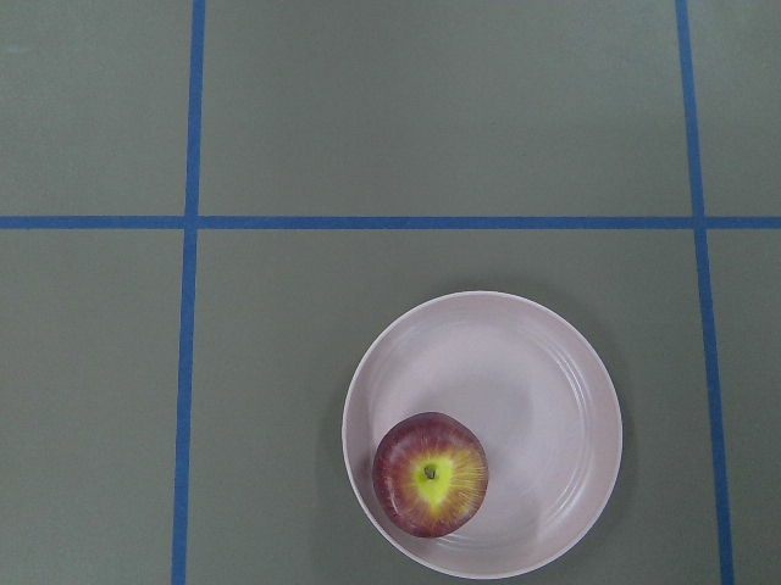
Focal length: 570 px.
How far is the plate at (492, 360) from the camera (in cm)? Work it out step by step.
Real span ≈ 20.1 cm
Edges: (342, 435), (621, 435)
Span in pixels = 621 - 342 = 279 px
Distance = focal length × real span / span in pixels = 570 × 20.1 / 279 = 41.1 cm
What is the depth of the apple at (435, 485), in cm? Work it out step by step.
Real span ≈ 7.3 cm
Edges: (404, 421), (457, 528)
Span in pixels = √((457 - 404)² + (528 - 421)²) = 119 px
Distance = focal length × real span / span in pixels = 570 × 7.3 / 119 = 35.0 cm
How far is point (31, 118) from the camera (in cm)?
44.6
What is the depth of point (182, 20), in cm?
46.0
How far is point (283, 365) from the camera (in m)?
0.429
